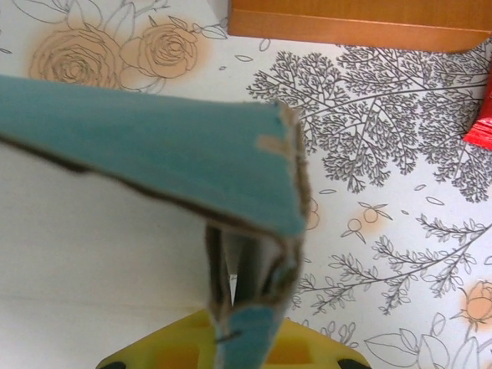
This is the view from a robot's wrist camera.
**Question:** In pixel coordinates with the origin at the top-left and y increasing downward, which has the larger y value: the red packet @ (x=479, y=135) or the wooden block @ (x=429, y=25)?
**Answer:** The red packet

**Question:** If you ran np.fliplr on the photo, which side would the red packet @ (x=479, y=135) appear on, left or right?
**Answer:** Left

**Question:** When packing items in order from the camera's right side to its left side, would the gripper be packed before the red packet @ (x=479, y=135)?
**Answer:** No

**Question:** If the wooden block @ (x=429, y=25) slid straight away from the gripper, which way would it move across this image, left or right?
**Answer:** Right

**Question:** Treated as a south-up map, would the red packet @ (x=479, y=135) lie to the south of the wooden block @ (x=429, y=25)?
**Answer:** No

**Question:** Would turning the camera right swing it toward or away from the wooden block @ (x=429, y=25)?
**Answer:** Toward

